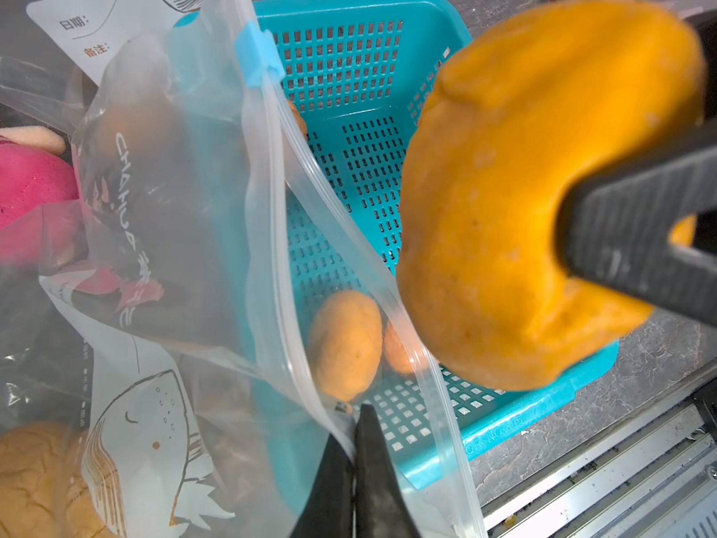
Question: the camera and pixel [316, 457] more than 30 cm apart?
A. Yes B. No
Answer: B

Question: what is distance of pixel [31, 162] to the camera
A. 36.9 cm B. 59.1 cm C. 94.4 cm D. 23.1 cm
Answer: D

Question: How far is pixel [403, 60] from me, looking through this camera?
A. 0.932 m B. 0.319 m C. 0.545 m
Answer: B

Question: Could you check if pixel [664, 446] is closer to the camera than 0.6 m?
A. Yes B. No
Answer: A

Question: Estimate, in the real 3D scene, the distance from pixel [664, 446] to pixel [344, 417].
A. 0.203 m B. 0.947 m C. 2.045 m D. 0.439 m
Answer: D

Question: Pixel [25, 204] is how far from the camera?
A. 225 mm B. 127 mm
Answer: A

